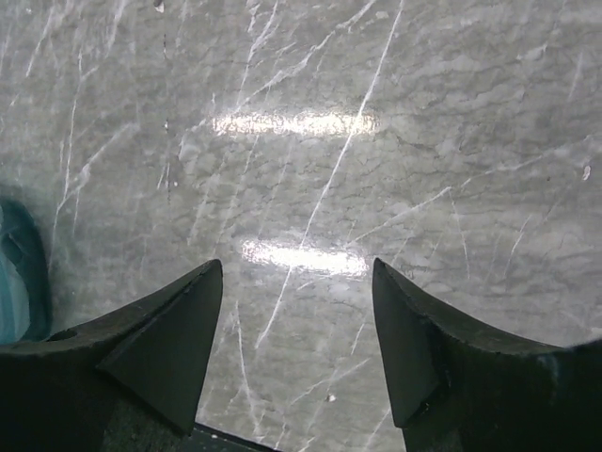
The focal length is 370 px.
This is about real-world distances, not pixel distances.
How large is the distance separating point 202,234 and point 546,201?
0.283 metres

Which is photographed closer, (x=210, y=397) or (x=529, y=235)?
(x=529, y=235)

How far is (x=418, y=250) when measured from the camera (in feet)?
0.927

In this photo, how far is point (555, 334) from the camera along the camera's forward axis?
0.843 ft

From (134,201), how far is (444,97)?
30.6cm

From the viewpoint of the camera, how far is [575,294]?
24.9 cm

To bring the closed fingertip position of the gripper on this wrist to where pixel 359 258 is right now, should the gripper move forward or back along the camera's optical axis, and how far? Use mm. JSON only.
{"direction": "forward", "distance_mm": 151}

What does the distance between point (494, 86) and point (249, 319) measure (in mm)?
276

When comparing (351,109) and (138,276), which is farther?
(138,276)

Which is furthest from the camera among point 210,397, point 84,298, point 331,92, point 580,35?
point 84,298

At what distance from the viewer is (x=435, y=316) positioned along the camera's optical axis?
89 mm

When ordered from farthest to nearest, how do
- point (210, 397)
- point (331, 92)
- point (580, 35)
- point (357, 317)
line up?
point (210, 397), point (357, 317), point (331, 92), point (580, 35)

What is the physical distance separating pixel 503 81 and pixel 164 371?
26.2cm

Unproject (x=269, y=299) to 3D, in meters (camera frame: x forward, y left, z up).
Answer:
(0.337, 0.035, -0.069)

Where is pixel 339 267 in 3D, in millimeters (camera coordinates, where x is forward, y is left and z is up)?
(308, -26, -36)

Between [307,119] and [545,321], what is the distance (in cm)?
23.1

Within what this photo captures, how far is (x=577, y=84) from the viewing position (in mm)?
231

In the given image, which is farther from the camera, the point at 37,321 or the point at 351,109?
the point at 37,321

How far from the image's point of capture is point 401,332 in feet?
0.336

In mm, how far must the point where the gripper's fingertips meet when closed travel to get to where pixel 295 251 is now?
171

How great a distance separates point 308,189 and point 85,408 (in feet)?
0.838

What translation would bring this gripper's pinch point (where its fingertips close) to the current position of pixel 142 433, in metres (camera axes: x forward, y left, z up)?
(-0.068, 0.032, -0.028)

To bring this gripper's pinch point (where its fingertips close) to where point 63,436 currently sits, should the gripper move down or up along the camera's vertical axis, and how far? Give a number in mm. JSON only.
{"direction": "down", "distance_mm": 16}

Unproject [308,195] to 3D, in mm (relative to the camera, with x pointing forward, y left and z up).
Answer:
(308, 0, 24)

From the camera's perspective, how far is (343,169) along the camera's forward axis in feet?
0.964

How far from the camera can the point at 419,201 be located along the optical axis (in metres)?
0.277

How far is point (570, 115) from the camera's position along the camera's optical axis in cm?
23.5
